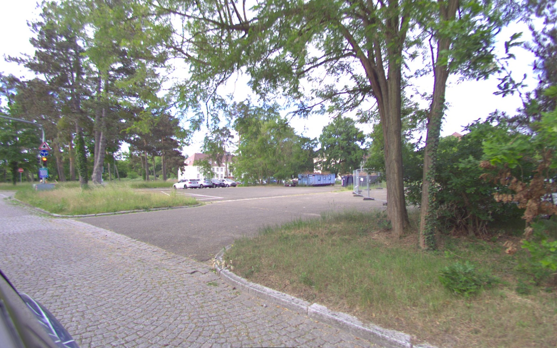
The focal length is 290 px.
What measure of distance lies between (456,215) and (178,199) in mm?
14283

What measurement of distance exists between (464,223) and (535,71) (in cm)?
436

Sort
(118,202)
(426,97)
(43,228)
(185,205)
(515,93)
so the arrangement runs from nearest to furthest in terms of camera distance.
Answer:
(515,93), (426,97), (43,228), (118,202), (185,205)

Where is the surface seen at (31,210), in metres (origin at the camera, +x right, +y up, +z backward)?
(-13.51, -2.05, -16.13)

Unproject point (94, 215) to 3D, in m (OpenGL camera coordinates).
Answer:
(-7.82, -1.80, -12.61)

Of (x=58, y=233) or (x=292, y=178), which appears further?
(x=292, y=178)

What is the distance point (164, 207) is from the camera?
14.9 metres

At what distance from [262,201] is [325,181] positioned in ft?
80.1

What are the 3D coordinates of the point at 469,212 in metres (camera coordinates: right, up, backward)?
(4.38, -0.86, -6.48)

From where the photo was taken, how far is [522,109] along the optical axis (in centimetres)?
704

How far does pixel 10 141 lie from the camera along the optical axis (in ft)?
157

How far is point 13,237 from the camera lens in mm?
7618

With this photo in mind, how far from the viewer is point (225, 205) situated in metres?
16.7

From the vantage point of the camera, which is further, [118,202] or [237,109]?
[118,202]

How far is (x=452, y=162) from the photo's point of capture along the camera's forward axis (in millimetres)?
5520

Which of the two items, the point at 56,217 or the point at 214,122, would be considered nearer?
the point at 214,122

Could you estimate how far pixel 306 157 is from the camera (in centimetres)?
696

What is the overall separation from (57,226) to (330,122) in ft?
31.8

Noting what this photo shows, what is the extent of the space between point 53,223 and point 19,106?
63355 mm

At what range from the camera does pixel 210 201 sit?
19.8m

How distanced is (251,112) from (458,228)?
5269 millimetres

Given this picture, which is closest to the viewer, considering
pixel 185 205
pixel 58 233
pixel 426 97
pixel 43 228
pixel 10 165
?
pixel 426 97

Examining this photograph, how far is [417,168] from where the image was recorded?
6602 mm
